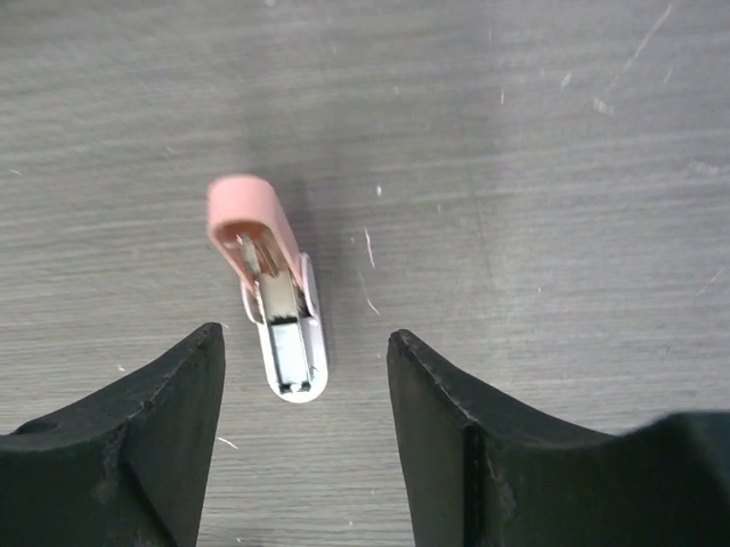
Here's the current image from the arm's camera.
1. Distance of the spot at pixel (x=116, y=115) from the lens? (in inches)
~8.1 in
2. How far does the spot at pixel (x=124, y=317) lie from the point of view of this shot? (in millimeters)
~219 mm
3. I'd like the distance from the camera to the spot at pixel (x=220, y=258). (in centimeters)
~21.6 cm
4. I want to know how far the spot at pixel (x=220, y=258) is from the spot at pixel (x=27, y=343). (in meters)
~0.105 m
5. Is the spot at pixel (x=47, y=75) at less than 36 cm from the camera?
yep
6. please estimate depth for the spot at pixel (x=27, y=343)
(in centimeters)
~22.0 cm
